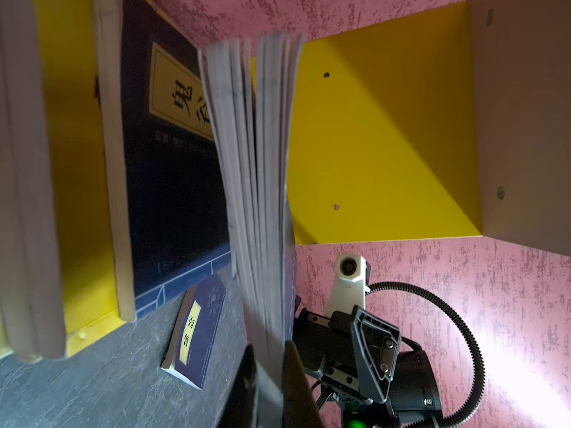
(1) What's the z-distance of the spot at pixel (11, 249) from the camera (millimeters)? Roughly is fine.
Solution: 82
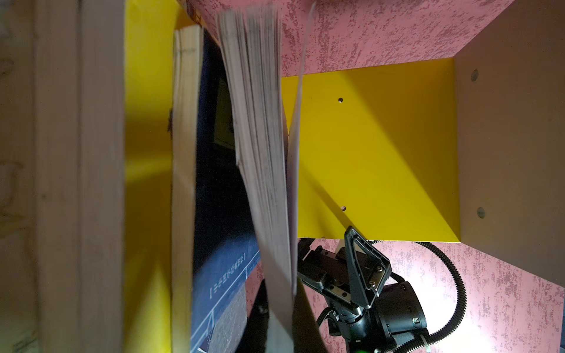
(2) What's the z-distance of the spot at pixel (416, 91) from the camera (millimeters)? Roughly is fine.
Solution: 237
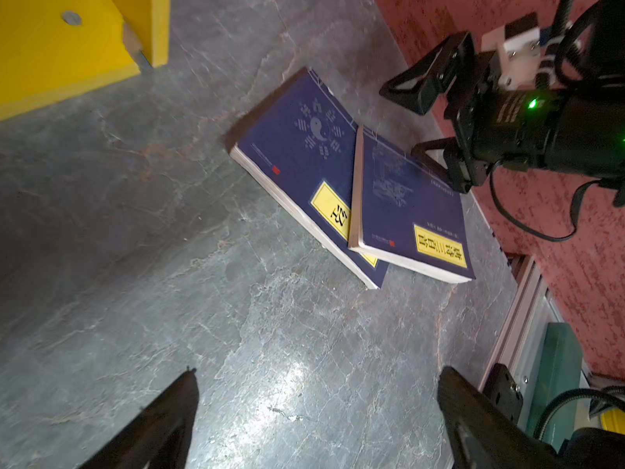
(3) What's the z-distance of the spot at pixel (374, 212) from the camera (millimeters)? Roughly is fine.
Solution: 260
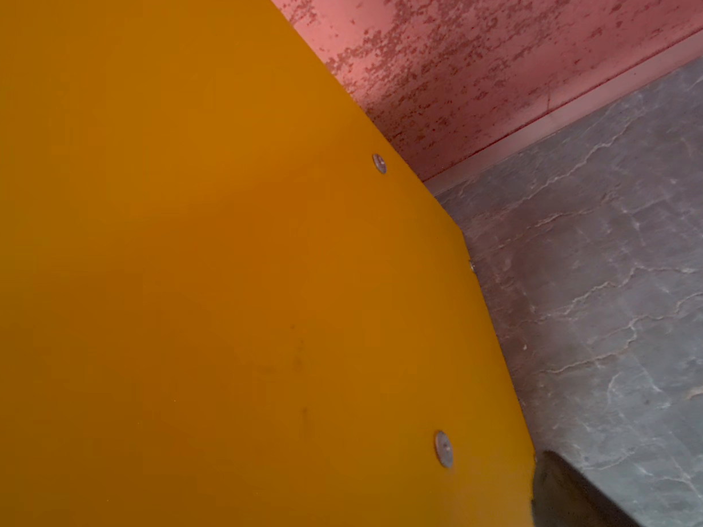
(4) What's the z-distance of the spot at pixel (41, 83) from the camera (millimeters)? Roughly is fine.
Solution: 66
